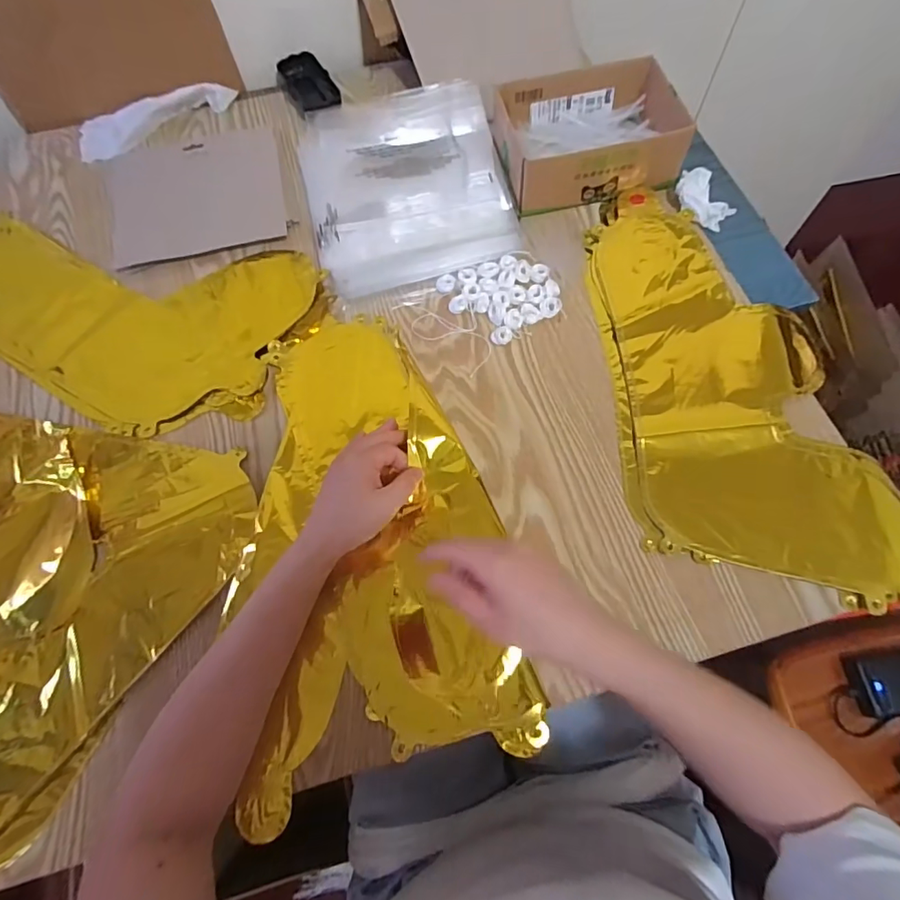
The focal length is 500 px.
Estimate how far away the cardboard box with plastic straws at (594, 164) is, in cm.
56.2
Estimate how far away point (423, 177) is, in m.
0.55
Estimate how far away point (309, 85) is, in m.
0.62
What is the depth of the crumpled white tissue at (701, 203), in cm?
55.1
